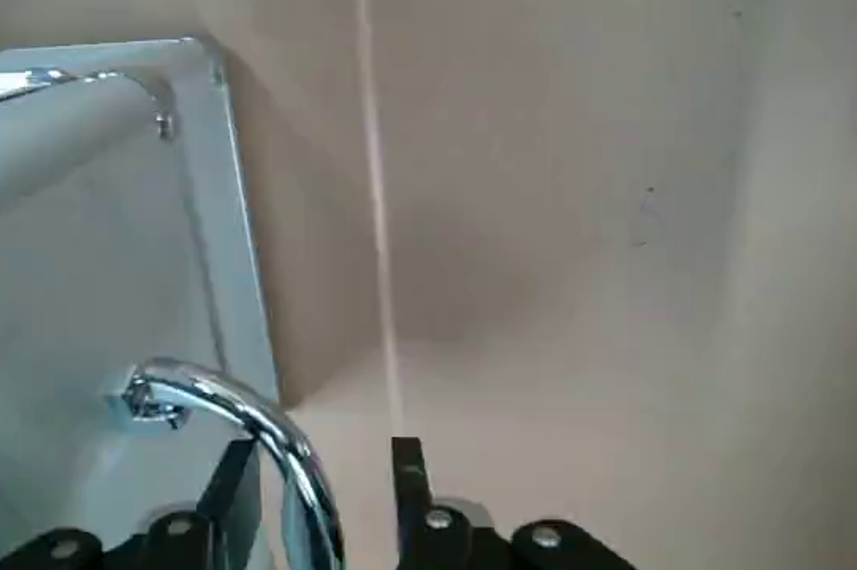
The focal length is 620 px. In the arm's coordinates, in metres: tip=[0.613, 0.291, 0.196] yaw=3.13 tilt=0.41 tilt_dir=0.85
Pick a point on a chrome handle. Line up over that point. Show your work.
Chrome handle: at (279, 442)
Going straight down, the gripper lands at: (445, 210)
Gap right in the picture ≈ -0.012 m
Gap up in the picture ≈ 0.006 m, after correcting for the viewing angle (in raw pixels, the point is below the landing spot)
Picture right, in the arm's axes = (cos(yaw), sin(yaw)) = (cos(3.13), sin(3.13)) = (-1.000, 0.012)
Picture up, in the arm's axes = (-sin(yaw), cos(yaw)) = (-0.012, -1.000)
Move = gap right × picture right + gap up × picture up = -0.012 × (-1.000, 0.012) + 0.006 × (-0.012, -1.000) = (0.012, -0.006) m
Target = tip + move = (0.613, 0.291) + (0.012, -0.006) = (0.625, 0.285) m
Length of the move = √(0.012² + (-0.006)²) = 0.013 m
Lined up before the move (within 0.02 m)? 0.013 < 0.02, so yes
